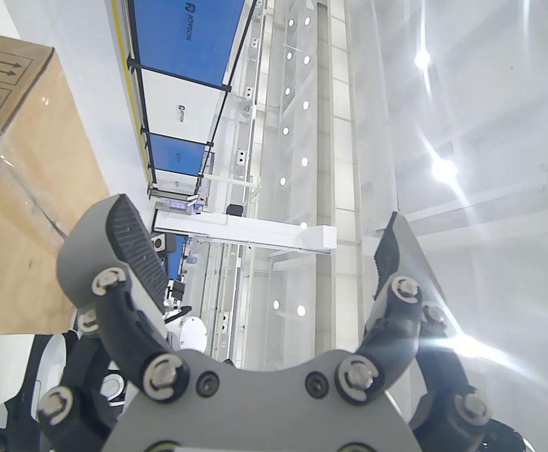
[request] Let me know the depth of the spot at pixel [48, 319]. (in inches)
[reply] Approx. 12.0 in.
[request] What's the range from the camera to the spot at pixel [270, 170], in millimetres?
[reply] Approx. 10353 mm.
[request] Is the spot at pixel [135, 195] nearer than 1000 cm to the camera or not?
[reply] Yep.
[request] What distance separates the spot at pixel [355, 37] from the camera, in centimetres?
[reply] Approx. 896.7 cm.
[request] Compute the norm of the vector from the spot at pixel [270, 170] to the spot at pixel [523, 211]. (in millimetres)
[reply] Approx. 7621 mm.
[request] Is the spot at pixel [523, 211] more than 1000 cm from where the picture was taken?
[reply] Nope.
